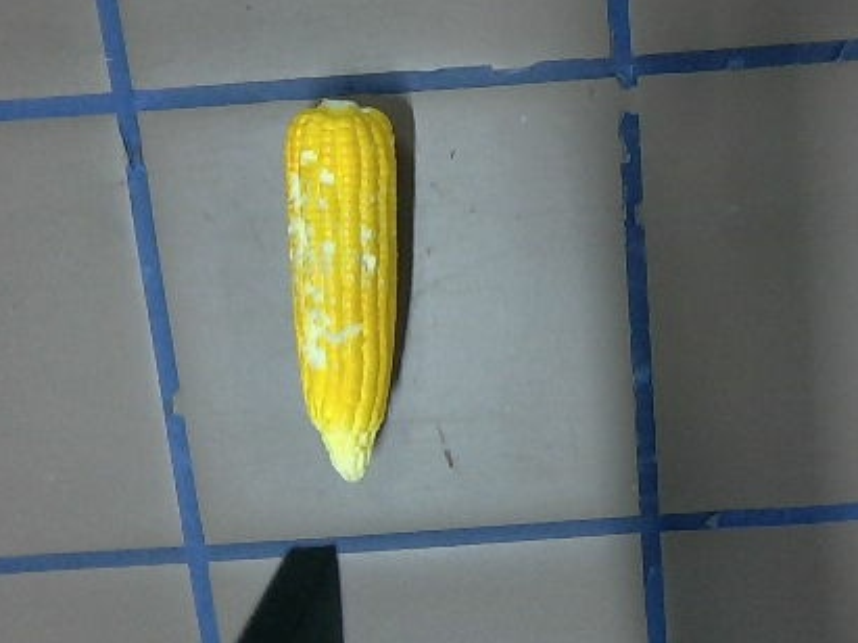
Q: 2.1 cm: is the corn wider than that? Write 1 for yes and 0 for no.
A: 1
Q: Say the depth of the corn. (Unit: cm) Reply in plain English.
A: It's 42.1 cm away.
